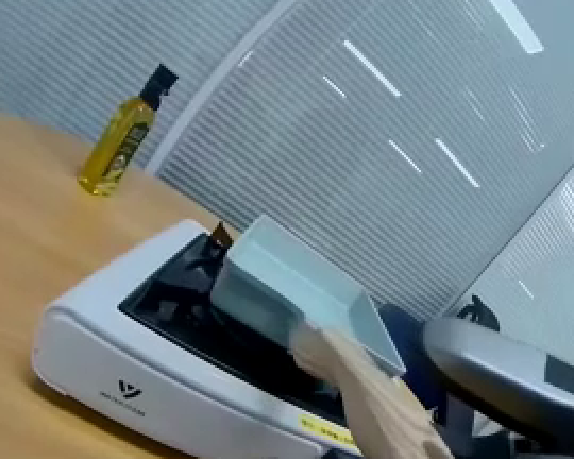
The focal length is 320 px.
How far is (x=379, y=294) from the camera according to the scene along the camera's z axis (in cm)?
105.7

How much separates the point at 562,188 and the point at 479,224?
407mm

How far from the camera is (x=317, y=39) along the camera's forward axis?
0.889 meters

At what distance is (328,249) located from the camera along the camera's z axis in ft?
3.362

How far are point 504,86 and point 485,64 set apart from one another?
97 mm

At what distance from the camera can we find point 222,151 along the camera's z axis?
0.962 meters

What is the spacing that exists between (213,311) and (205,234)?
6.66 inches

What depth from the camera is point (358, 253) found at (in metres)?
1.027

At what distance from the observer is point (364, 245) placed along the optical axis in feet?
3.352

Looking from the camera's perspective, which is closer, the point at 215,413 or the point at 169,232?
the point at 215,413

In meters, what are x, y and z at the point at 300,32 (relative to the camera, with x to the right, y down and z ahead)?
(0.007, -0.541, 0.886)

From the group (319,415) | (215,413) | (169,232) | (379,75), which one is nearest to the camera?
(215,413)

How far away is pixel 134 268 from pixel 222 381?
111mm

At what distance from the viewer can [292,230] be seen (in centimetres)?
101.5

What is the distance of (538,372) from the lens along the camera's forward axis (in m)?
0.092

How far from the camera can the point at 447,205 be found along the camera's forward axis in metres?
0.983

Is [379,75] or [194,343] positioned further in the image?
[379,75]

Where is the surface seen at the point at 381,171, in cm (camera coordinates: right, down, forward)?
(27.6, -18.6, 96.9)

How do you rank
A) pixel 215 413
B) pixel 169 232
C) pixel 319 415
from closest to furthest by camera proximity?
pixel 215 413, pixel 319 415, pixel 169 232

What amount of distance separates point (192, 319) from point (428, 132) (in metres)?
0.933

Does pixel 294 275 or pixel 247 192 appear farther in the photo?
pixel 247 192

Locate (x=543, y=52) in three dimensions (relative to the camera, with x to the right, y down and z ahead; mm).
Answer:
(796, -685, 853)

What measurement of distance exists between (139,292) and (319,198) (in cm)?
80.5
